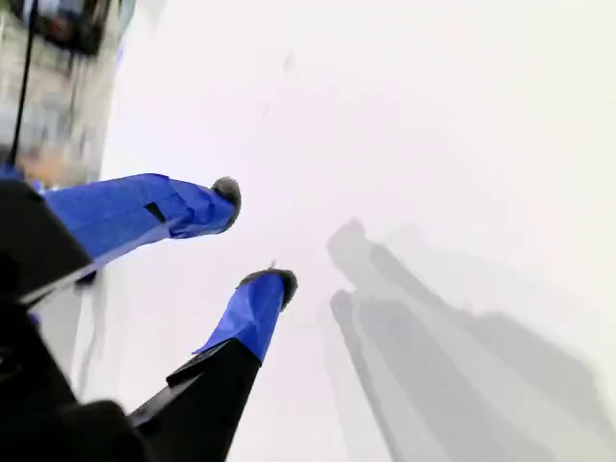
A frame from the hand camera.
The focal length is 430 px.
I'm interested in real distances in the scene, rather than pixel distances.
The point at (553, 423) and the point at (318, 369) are 8.0 cm apart.
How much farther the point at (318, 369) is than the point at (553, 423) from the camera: 6.0 cm.
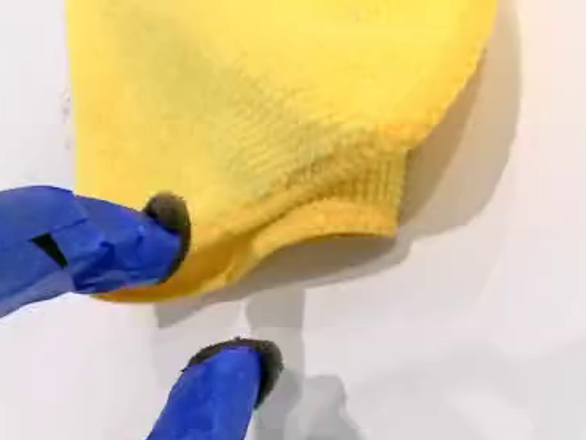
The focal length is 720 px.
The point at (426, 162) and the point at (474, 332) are 3.6 cm apart.
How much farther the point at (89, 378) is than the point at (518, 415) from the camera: 8.4 cm.
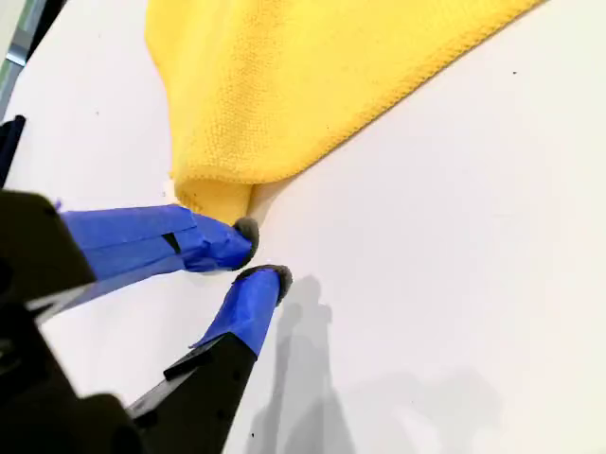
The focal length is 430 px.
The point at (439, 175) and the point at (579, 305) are 5.4 cm apart.
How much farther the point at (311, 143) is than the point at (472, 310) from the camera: 5.5 cm.
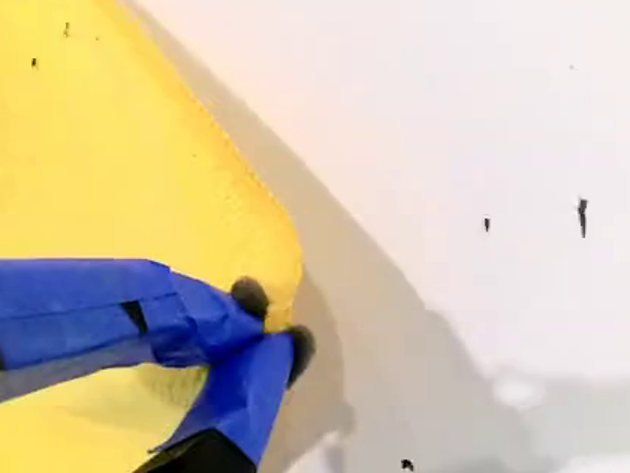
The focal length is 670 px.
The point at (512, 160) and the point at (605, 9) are 4.4 cm apart.
